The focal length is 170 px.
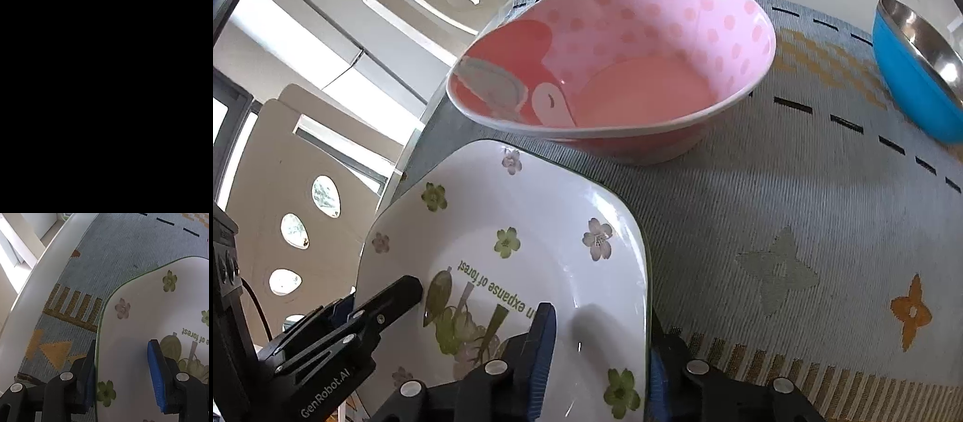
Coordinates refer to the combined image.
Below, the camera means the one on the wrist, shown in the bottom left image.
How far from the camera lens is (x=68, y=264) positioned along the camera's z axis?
0.509 feet

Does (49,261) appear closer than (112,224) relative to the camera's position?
Yes

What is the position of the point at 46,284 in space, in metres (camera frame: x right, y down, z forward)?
(-0.054, -0.029, 0.147)

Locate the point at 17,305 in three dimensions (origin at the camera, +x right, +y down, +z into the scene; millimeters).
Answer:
(-80, -9, 141)

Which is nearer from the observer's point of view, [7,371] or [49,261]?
[7,371]

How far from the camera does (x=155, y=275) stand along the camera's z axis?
5.07 inches

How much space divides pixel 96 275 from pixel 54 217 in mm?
1066

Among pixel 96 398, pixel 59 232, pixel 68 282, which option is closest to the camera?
pixel 96 398

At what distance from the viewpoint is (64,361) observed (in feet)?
0.420

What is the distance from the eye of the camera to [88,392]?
0.077m

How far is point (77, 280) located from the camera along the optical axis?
15.1cm

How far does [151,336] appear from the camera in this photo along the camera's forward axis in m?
0.131

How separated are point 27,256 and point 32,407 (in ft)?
0.725

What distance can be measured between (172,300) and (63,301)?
9.5cm

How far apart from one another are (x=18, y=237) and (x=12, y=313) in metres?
0.125

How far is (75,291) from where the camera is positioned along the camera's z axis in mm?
147

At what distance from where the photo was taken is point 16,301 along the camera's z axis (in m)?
0.144
